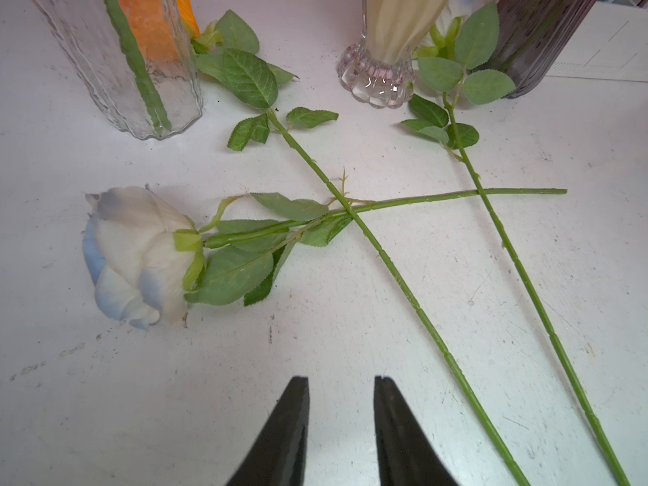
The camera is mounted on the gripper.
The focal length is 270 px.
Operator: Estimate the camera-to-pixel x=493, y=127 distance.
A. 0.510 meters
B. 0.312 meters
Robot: B
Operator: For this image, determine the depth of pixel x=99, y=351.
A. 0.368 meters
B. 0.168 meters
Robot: B
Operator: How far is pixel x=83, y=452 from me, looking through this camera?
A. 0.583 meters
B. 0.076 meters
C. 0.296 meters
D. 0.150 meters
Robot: D
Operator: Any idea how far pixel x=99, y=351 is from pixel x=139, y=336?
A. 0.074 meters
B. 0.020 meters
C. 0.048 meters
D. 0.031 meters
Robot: B
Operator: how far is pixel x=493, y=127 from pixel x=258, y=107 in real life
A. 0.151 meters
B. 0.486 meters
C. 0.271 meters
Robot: C
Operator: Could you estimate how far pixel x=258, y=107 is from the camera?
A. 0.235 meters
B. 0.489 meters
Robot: A
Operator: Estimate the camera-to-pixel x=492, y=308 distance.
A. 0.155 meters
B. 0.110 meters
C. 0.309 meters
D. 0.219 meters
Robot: D
